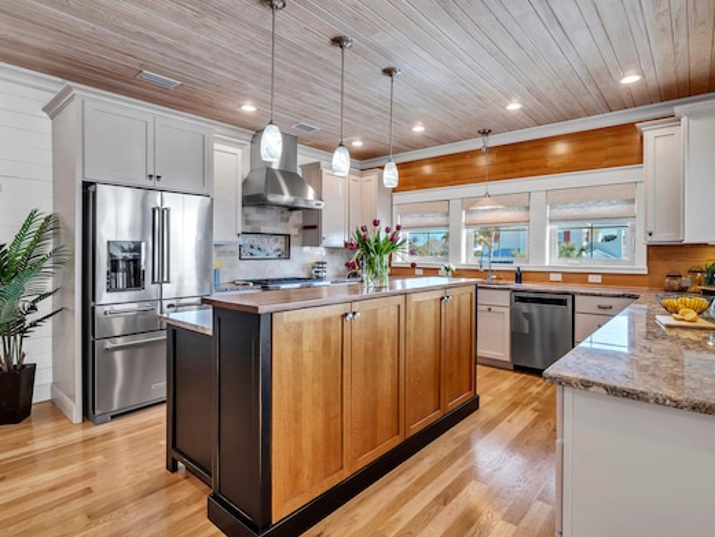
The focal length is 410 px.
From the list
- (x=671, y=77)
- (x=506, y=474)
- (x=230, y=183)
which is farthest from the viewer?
(x=230, y=183)

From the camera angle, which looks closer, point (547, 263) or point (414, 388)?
point (414, 388)

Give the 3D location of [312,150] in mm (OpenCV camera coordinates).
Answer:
(-616, -1667, 5764)

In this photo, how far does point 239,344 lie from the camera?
1.88m

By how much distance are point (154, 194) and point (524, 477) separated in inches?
136

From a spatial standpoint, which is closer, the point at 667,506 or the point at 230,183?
the point at 667,506

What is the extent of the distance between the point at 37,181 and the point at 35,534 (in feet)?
9.09

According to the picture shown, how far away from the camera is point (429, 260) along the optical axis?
5865 millimetres

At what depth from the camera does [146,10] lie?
253 centimetres

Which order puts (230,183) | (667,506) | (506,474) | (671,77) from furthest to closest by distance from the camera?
(230,183) > (671,77) > (506,474) > (667,506)

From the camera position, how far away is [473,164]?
526 centimetres

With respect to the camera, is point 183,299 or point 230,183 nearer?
point 183,299

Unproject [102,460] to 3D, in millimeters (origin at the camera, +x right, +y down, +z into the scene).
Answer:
(-1576, 1188, 2701)

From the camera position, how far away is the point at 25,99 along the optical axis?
138 inches

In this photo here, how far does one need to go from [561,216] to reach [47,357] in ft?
17.2

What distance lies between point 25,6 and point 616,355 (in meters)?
3.60

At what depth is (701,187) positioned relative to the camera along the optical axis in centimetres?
314

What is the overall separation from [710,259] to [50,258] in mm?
5760

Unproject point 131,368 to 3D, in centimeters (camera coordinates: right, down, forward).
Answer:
(-182, 80, 347)

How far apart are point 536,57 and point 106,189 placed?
345cm

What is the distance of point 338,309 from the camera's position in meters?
2.09

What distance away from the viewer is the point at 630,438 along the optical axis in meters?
1.10

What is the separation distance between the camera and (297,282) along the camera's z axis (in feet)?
16.7
